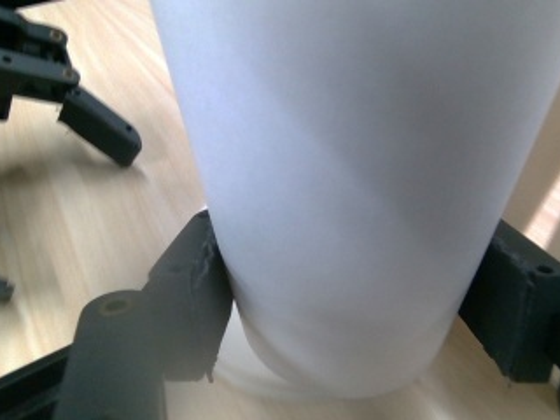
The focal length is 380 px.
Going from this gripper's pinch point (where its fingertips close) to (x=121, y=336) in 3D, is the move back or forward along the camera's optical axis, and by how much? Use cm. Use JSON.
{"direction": "back", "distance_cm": 5.3}

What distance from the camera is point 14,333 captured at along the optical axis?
0.491ft

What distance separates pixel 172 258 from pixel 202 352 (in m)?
0.02

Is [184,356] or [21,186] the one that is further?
[21,186]

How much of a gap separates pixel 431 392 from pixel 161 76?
0.884ft

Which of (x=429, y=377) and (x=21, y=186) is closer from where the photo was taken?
(x=429, y=377)

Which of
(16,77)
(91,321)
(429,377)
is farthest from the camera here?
(16,77)

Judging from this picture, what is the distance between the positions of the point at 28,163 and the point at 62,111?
0.05 m

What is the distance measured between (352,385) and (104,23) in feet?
1.29

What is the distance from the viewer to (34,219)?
0.19 m

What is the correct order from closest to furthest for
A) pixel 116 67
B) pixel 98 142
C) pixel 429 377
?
pixel 429 377 < pixel 98 142 < pixel 116 67

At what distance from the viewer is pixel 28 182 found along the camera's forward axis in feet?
0.69

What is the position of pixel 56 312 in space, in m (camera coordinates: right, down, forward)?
(-0.087, 0.040, 0.155)

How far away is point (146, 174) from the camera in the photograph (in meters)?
0.21

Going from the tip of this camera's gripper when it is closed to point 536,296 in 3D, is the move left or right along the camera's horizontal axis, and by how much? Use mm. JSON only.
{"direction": "right", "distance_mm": 29}

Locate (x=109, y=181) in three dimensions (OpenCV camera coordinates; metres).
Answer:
(-0.090, -0.015, 0.209)

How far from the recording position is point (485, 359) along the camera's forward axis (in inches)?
5.07

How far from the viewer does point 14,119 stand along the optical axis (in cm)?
25.2

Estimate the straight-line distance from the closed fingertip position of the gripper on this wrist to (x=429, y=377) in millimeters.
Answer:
64

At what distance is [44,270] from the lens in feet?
0.56

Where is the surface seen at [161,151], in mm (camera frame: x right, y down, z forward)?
(-68, -34, 225)

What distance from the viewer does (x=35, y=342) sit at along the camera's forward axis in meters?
0.15

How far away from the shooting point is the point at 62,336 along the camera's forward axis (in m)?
0.15

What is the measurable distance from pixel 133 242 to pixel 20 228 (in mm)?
56

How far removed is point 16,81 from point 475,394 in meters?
0.23

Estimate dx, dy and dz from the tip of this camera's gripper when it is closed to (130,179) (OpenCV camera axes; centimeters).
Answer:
(-9.6, -2.3, 9.8)

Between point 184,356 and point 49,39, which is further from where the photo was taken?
point 49,39
